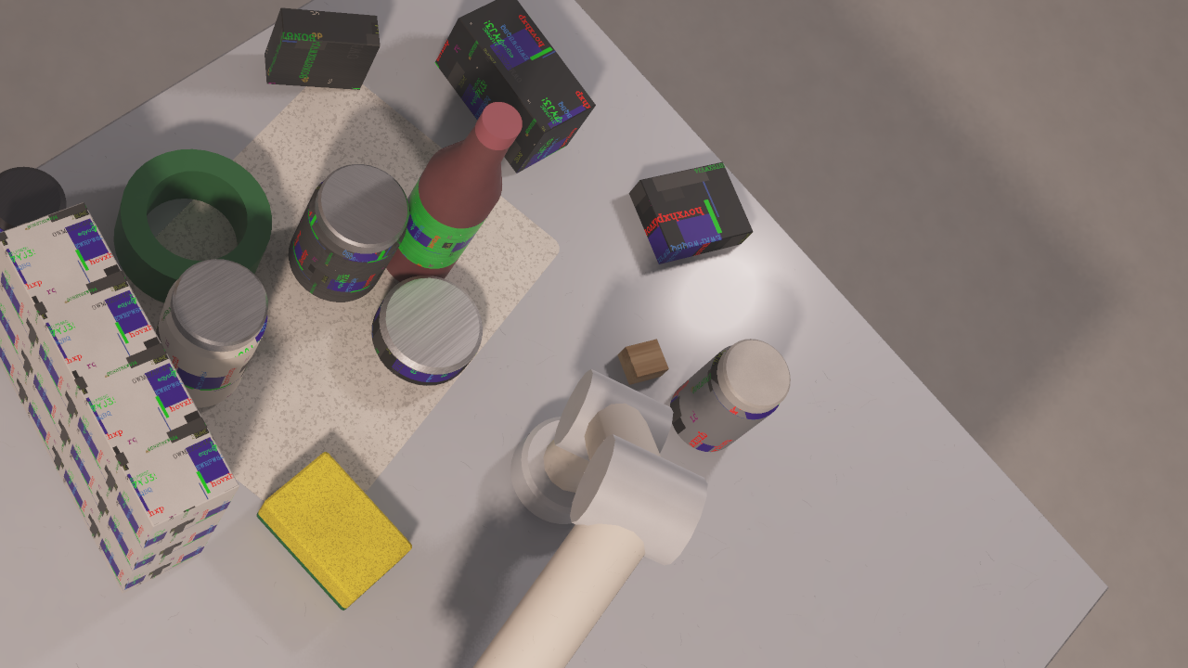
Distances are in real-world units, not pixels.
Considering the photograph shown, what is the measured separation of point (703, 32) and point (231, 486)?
189.0cm

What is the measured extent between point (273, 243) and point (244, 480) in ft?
0.658

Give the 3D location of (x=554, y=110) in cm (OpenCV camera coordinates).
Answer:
(-3.3, -18.7, 139.6)

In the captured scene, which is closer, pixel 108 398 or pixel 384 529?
pixel 108 398

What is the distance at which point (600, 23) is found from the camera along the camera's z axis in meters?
2.741

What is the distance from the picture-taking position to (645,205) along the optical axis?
146.0 centimetres

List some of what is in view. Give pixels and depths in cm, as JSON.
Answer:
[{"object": "bottle", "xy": [456, 196], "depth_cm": 124.0}, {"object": "box", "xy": [321, 48], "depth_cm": 135.2}]

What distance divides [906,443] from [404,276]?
47.4 cm

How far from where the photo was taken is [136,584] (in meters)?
1.193

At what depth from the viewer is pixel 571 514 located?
108.2 centimetres

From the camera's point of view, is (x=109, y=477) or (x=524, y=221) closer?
(x=109, y=477)

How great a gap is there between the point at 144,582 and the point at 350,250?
0.285 m

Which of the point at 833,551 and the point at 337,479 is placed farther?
the point at 833,551

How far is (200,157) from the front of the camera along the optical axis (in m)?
1.293

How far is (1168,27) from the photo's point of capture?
3.232 meters

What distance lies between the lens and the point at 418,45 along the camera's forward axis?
1461 mm

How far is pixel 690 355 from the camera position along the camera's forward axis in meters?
1.441

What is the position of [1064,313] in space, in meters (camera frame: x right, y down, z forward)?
(0.806, -0.036, 2.862)
